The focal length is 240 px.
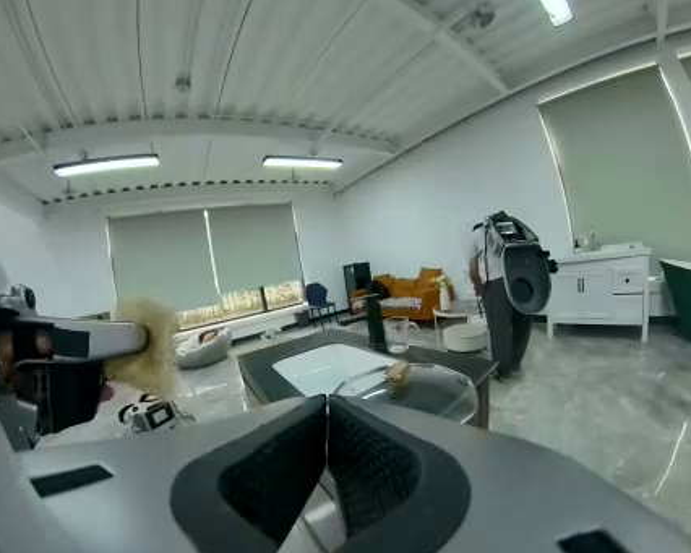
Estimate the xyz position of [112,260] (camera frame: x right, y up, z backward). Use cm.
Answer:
(-389.1, 28.4, -312.7)

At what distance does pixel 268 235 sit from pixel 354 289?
6.464ft

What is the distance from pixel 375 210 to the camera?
446.8cm

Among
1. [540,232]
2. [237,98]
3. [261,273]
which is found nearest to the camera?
[237,98]

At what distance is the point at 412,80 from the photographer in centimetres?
221.0

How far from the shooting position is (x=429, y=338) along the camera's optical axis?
2789 millimetres

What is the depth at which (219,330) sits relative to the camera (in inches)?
138.02

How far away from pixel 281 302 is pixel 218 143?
3.026 meters

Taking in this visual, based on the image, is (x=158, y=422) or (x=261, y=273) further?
(x=261, y=273)

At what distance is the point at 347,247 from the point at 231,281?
2.502 meters

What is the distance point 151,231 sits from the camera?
3.495 m

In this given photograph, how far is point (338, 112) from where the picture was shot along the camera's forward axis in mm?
2658

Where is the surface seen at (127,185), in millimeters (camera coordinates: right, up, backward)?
(-3431, 1463, -2934)

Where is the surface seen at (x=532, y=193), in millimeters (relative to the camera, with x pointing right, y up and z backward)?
(2196, 962, -2432)

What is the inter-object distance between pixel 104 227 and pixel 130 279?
3.282 feet

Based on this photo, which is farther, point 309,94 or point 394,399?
point 309,94

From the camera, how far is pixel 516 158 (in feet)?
8.142

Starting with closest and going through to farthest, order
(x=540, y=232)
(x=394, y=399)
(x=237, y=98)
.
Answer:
1. (x=394, y=399)
2. (x=237, y=98)
3. (x=540, y=232)

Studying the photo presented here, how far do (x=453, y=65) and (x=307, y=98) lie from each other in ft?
5.180

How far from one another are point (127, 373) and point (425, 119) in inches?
155.49

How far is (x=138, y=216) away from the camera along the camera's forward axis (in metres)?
3.362

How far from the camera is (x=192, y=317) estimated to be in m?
3.836

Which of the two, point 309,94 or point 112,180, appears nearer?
point 309,94
